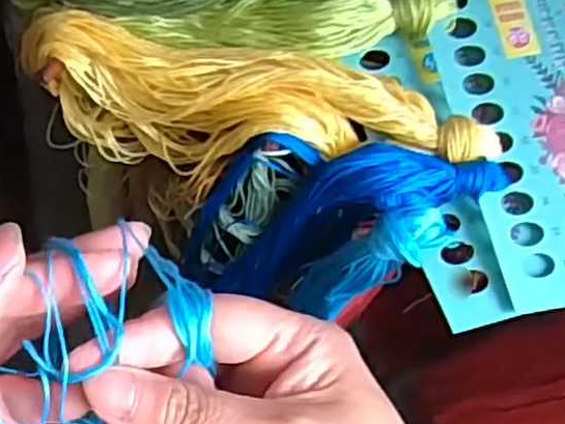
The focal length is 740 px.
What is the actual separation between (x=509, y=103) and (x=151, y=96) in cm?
14.8

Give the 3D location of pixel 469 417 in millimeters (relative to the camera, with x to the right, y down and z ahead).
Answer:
(161, 183, 687)

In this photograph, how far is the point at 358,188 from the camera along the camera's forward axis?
313 millimetres

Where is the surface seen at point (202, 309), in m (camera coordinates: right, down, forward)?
(-0.026, 0.032, 0.241)

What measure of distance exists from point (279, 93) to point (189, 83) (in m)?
0.040

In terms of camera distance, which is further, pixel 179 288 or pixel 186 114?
pixel 186 114

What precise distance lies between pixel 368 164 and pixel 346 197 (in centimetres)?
1.6

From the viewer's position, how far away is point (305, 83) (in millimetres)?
316

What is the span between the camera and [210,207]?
371 mm

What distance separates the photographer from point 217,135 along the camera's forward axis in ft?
1.111

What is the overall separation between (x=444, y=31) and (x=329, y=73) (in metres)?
0.056

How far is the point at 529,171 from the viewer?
0.325 m

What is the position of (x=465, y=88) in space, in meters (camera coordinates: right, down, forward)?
(0.073, -0.050, 0.334)

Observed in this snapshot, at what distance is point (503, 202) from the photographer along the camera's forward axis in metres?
0.322

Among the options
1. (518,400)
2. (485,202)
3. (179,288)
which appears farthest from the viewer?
(518,400)

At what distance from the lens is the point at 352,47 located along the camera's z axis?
1.093ft

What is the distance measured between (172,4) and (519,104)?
15.1 cm

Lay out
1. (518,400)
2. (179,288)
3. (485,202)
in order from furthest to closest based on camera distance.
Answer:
(518,400) > (485,202) > (179,288)

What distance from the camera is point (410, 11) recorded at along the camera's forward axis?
332 millimetres

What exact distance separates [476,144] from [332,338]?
0.357 ft

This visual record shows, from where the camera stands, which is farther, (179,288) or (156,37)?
(156,37)

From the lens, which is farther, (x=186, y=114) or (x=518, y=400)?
(x=518, y=400)

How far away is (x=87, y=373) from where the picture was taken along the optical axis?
22.1 centimetres
